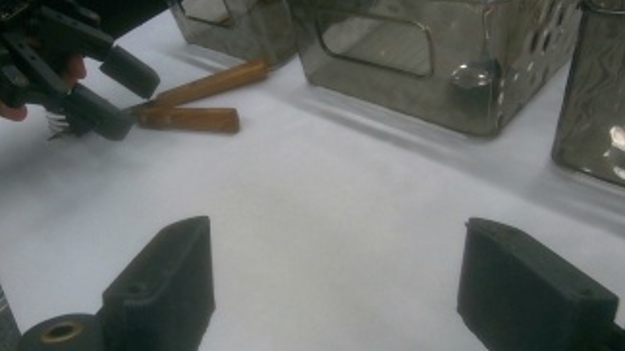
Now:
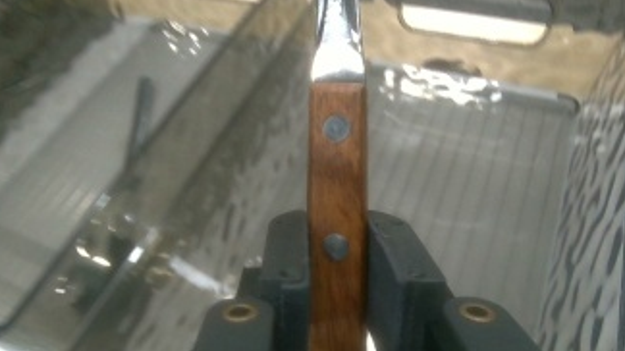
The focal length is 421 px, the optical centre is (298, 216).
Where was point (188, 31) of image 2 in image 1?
out of view
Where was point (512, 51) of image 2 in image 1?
out of view
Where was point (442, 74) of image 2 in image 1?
out of view
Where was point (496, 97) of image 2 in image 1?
out of view
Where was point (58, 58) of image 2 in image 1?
out of view
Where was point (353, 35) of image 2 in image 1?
out of view
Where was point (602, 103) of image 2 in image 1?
out of view
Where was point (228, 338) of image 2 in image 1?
on the gripper
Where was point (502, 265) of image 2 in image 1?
out of view
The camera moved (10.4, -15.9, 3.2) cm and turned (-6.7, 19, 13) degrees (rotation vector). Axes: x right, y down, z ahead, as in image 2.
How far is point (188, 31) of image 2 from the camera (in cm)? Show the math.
Match in image 1: out of view, so can't triangulate
Depth ≈ 34.5 cm
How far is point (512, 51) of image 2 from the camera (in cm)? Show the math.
Match in image 1: out of view, so can't triangulate
Depth ≈ 24.9 cm
